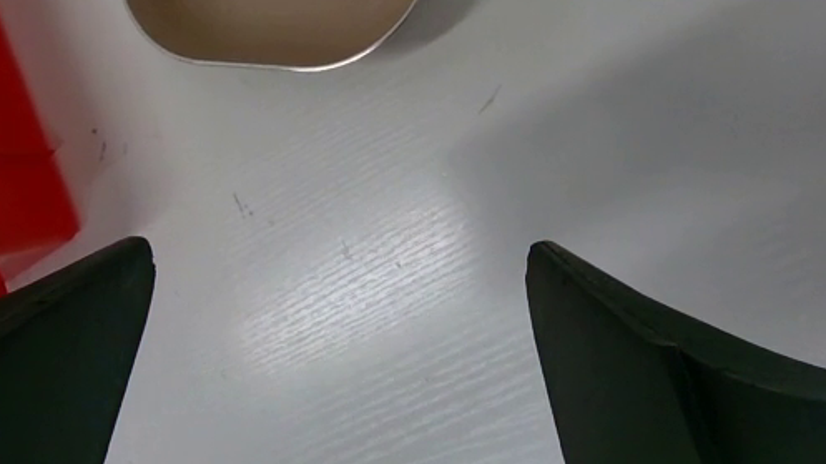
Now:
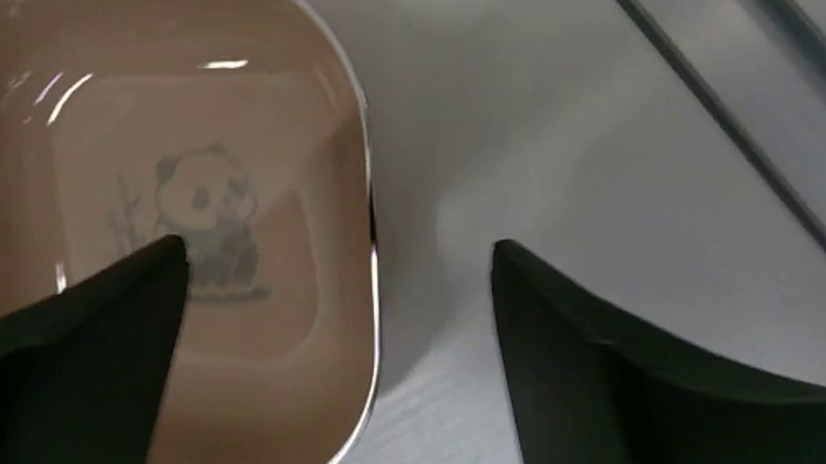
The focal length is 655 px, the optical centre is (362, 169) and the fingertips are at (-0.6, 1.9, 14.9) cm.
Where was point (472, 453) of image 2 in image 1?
[495, 83]
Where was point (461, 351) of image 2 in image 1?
[500, 5]
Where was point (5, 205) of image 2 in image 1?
out of view
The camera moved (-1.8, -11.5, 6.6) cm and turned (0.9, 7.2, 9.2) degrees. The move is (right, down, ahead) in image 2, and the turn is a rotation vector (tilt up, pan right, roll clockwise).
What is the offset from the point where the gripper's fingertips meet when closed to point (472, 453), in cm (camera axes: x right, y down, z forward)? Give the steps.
In image 1: (495, 83)
Lens distortion: small
With the camera's turn undone = (495, 83) rotated by (-0.9, -7.2, -9.2) degrees = (397, 81)
Disparity in y = 81 - 453 = -372 px
Pixels from centre = 81 - 169 = -88 px
Depth = (focal length * move down - pixels from centre * move ahead) / disparity = (655 * (-11.5) - (-88) * 6.6) / (-372) = (-7532.5 - (-580.8)) / (-372) = -6951.7 / (-372) = 18.7 cm
Right of the camera = (x - centre x) * depth / focal length = (472 - 362) * 18.7 / 655 = 3.1 cm
Down from the camera = (y - centre y) * depth / focal length = (453 - 169) * 18.7 / 655 = 8.1 cm
From the fingertips = (right, down, depth) - fingertips = (3.1, 8.1, 18.7) - (-0.6, 1.9, 14.9) = (3.7, 6.2, 3.8) cm
Between the fingers? no
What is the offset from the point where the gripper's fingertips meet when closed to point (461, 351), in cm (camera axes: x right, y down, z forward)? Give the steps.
In image 1: (500, 5)
Lens distortion: small
With the camera's turn undone = (500, 5) rotated by (-0.9, -7.2, -9.2) degrees = (389, 5)
Disparity in y = 5 - 351 = -346 px
Pixels from centre = 5 - 169 = -164 px
Depth = (focal length * move down - pixels from centre * move ahead) / disparity = (655 * (-11.5) - (-164) * 6.6) / (-346) = (-7532.5 - (-1082.4)) / (-346) = -6450.1 / (-346) = 18.6 cm
Right of the camera = (x - centre x) * depth / focal length = (461 - 362) * 18.6 / 655 = 2.8 cm
Down from the camera = (y - centre y) * depth / focal length = (351 - 169) * 18.6 / 655 = 5.2 cm
From the fingertips = (right, down, depth) - fingertips = (2.8, 5.2, 18.6) - (-0.6, 1.9, 14.9) = (3.4, 3.3, 3.7) cm
Between the fingers? no
